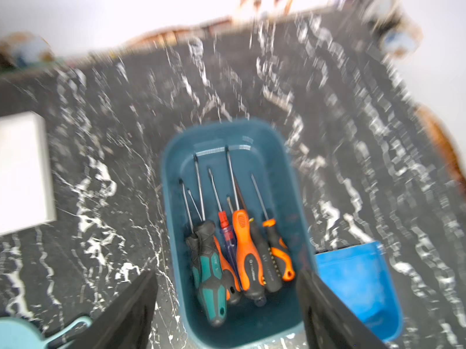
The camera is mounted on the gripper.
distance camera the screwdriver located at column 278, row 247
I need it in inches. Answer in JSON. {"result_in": 10.9}
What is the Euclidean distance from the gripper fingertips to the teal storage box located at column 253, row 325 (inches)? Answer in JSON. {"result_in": 8.0}
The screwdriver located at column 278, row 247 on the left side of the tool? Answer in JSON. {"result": false}
